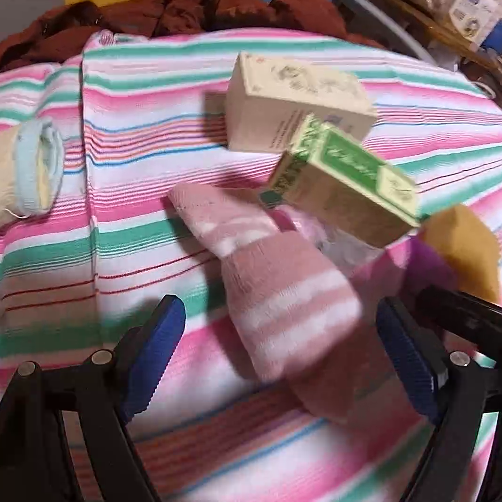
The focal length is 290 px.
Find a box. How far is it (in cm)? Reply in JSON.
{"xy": [327, 175], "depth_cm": 11.9}
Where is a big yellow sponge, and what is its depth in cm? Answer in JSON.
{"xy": [455, 232], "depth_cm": 16.8}
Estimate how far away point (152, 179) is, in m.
0.157
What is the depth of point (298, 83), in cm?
17.1
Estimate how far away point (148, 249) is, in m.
0.137
